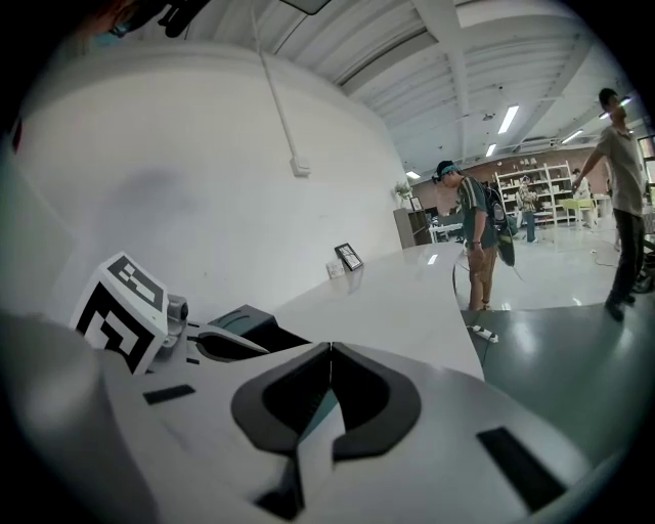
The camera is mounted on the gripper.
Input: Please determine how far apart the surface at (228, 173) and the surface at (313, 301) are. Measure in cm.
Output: around 57.5 centimeters
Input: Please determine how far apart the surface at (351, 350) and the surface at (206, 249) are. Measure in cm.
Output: around 53.7 centimeters
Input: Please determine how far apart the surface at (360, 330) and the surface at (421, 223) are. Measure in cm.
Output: around 176.6 centimeters
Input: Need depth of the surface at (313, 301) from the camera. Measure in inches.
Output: around 21.0 inches
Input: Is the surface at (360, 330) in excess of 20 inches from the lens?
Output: no
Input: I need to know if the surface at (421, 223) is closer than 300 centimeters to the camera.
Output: yes
